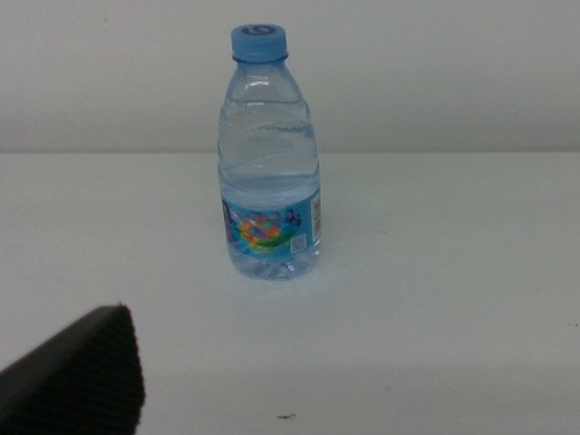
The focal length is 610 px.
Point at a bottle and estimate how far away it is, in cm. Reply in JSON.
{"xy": [266, 144], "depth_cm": 36.2}
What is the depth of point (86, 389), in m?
0.102
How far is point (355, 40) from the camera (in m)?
0.590
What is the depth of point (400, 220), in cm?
49.8
